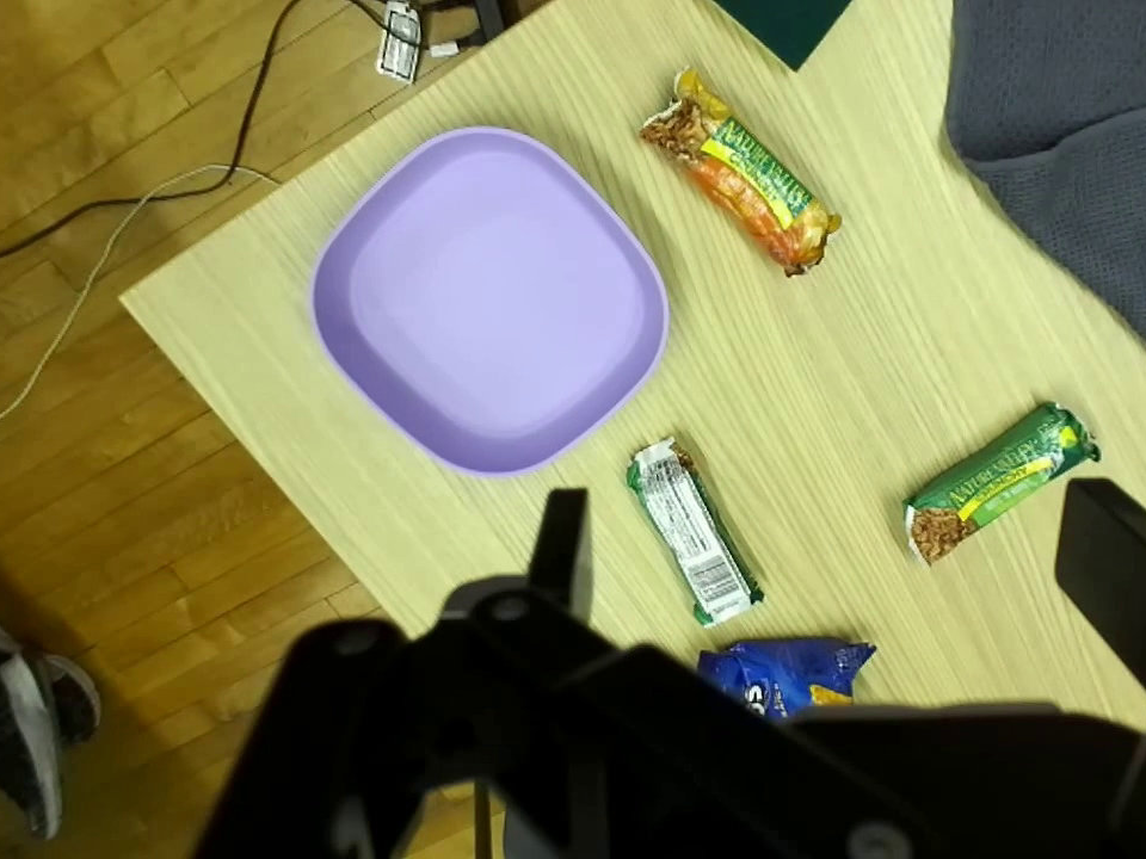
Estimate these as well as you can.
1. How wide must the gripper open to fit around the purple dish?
7.3 inches, roughly.
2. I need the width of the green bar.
Maybe 1.6 inches.
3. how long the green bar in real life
It measures roughly 5.1 inches.
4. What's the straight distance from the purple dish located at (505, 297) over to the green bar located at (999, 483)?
I get 13.0 inches.
